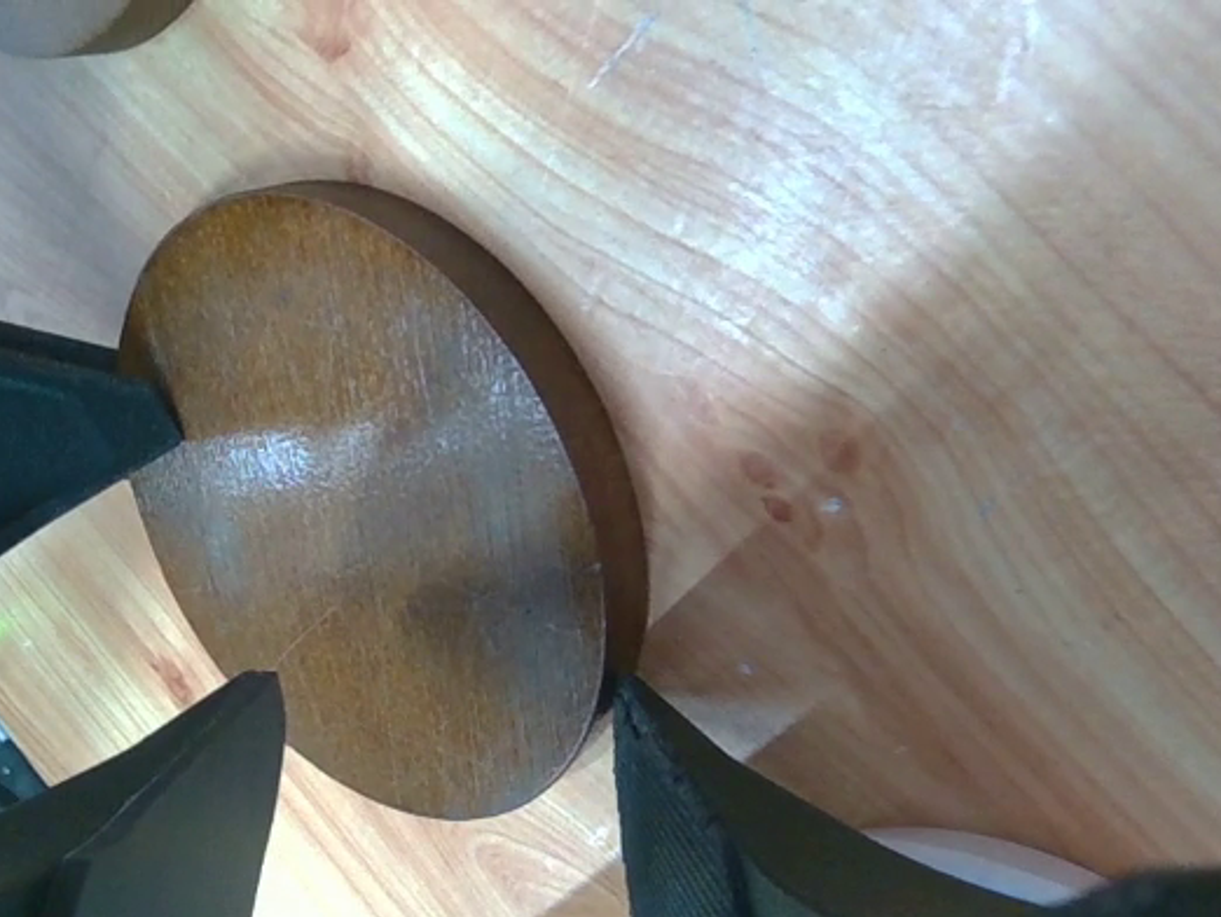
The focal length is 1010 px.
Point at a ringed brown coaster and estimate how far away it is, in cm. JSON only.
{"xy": [387, 504], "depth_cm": 15.4}
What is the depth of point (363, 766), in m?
0.185
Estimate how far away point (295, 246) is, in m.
0.145
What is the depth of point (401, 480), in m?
0.151
